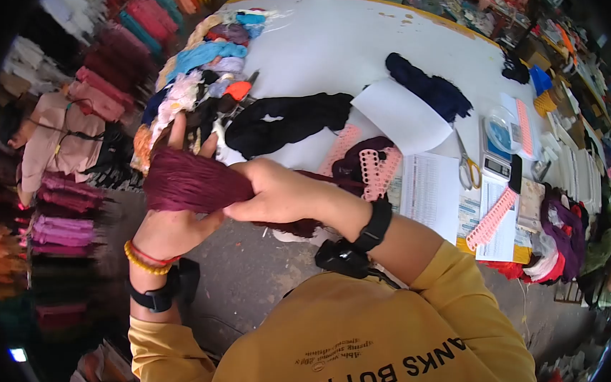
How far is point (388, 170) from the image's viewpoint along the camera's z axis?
626 millimetres

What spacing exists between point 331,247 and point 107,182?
3.370 feet

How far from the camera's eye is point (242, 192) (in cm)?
21.1

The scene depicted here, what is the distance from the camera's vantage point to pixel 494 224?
0.553 meters

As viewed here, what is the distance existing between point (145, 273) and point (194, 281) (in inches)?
3.40

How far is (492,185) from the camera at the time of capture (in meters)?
0.581

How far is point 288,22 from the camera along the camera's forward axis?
2.673 feet

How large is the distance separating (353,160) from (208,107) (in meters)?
0.488

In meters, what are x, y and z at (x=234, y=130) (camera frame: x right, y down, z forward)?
(-0.224, -0.190, 0.653)

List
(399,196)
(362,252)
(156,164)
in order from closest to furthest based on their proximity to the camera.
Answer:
(156,164)
(362,252)
(399,196)

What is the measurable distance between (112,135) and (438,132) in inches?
48.28

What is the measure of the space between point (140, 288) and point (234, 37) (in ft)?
3.131

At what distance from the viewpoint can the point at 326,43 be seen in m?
0.757

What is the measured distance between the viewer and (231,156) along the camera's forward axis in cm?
69.2

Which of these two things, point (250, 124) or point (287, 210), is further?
point (250, 124)

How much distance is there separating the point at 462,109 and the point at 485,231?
1.514 ft

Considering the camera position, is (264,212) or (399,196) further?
(399,196)

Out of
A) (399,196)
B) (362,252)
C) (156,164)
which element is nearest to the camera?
(156,164)

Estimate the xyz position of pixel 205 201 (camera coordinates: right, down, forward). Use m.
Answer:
(-0.094, 0.010, 0.193)

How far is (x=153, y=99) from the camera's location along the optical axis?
67.6 cm

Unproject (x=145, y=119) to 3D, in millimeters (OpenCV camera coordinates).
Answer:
(-655, -298, 694)

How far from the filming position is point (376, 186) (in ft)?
2.024
